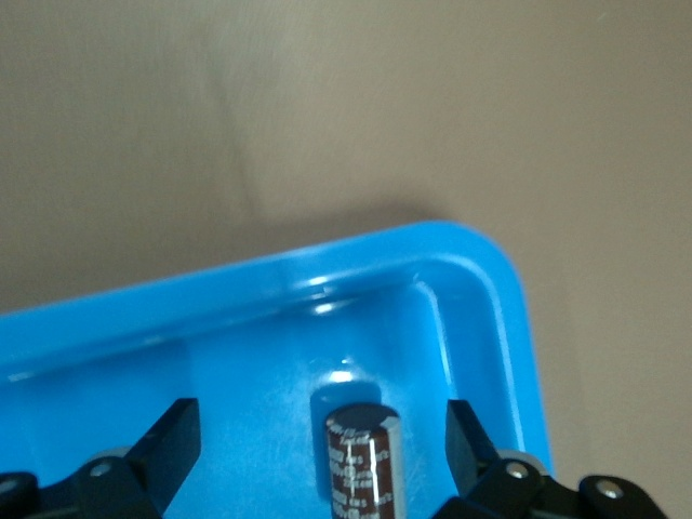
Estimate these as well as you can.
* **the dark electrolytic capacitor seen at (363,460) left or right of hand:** right
